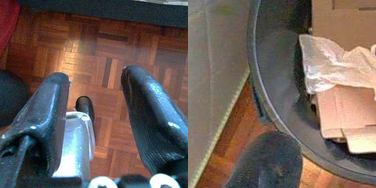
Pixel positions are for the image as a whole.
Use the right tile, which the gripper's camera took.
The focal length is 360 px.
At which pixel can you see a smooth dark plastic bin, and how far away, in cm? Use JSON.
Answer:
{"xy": [268, 1], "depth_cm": 40.3}

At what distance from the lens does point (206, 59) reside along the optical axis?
506 mm

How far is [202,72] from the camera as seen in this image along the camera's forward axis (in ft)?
1.678

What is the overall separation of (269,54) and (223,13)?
0.385 ft

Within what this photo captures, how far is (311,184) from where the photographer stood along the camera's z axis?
2.123 ft

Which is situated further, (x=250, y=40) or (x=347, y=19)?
(x=347, y=19)

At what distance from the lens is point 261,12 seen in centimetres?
39.4

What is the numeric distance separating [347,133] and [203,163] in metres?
0.299

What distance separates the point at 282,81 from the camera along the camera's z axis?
0.433m

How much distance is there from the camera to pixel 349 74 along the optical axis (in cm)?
50.6

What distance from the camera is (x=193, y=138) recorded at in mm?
574

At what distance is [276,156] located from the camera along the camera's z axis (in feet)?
0.274

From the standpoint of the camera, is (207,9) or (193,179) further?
(193,179)

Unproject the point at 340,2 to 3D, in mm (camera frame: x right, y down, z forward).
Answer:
(76, -119, 476)

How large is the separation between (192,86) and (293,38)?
147mm

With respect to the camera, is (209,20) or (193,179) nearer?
(209,20)

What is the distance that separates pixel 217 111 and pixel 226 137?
9.2cm

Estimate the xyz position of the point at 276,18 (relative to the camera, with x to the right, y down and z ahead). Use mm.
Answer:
(-5, -86, 430)
